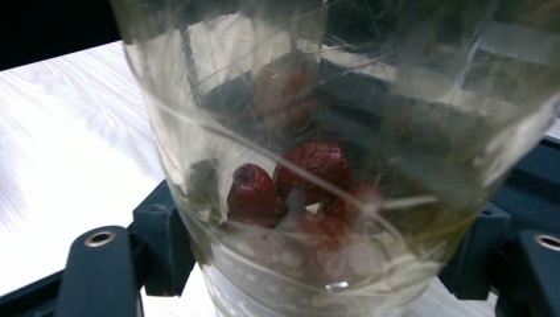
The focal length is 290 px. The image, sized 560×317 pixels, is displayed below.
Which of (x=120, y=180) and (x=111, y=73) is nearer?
(x=120, y=180)

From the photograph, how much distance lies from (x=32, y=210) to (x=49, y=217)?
17mm

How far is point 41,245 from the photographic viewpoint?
0.615ft

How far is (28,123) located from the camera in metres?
0.29

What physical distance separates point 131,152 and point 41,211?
3.07 inches

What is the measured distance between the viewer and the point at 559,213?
210mm

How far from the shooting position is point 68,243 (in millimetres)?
188

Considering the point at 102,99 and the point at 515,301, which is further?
the point at 102,99

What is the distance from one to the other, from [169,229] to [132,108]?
285 mm

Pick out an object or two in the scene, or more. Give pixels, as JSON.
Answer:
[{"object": "jar", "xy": [330, 151]}]

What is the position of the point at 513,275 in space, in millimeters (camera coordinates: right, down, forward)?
(51, 25, 62)

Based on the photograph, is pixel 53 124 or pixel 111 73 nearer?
pixel 53 124

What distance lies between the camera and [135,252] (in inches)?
2.54

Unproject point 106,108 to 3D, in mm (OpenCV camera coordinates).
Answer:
(-188, -53, 309)

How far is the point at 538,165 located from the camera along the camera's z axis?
24.9cm

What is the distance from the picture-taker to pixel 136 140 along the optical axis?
0.887 ft

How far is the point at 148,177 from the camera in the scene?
236mm

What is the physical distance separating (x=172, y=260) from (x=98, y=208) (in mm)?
178
